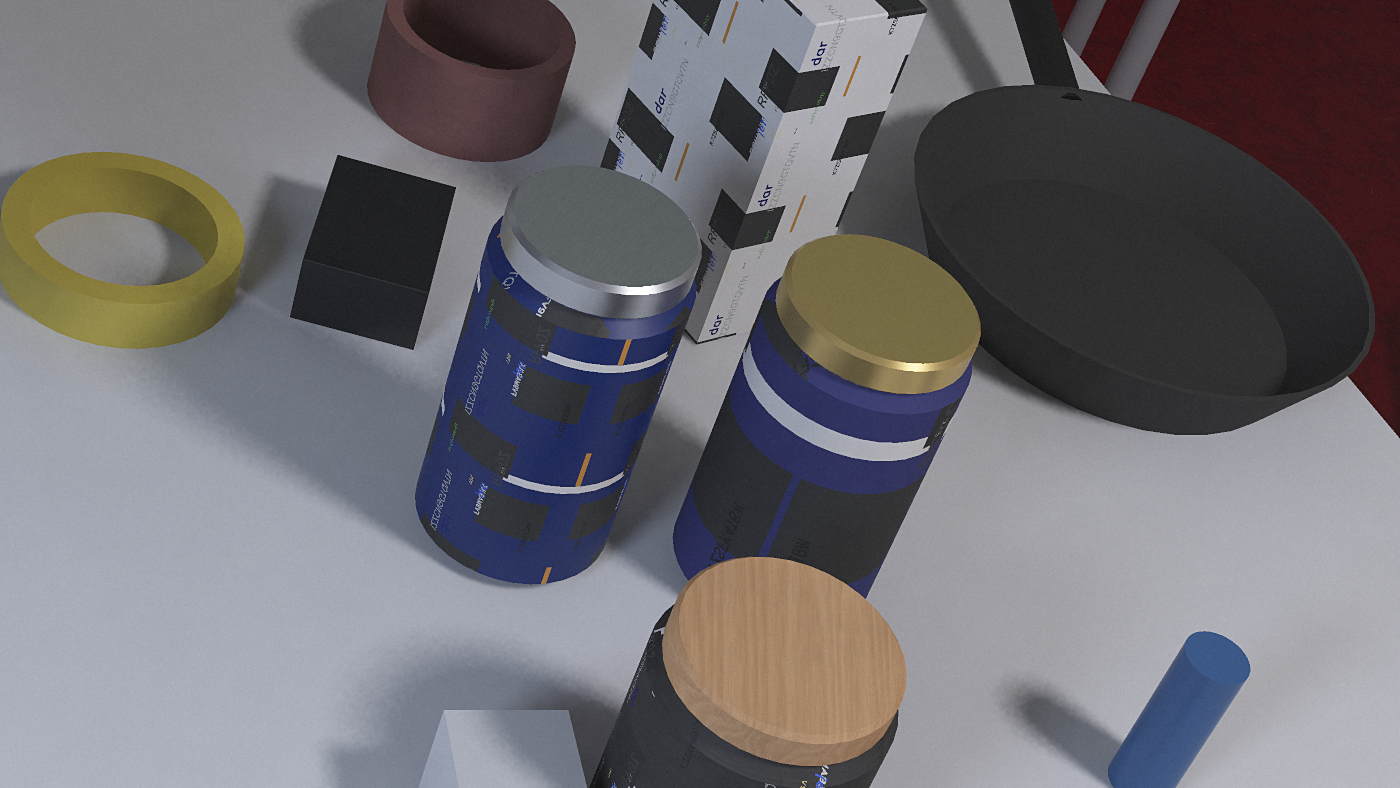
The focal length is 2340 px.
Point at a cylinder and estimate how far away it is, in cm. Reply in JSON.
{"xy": [1181, 713], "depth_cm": 88.1}
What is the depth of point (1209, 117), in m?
2.704
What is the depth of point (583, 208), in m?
0.838
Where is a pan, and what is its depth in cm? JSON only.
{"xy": [1134, 253], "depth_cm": 120.1}
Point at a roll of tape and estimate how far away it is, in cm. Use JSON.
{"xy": [466, 94], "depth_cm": 107.8}
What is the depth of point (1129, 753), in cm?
90.7
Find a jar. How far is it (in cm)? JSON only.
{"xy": [557, 373], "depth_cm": 83.0}
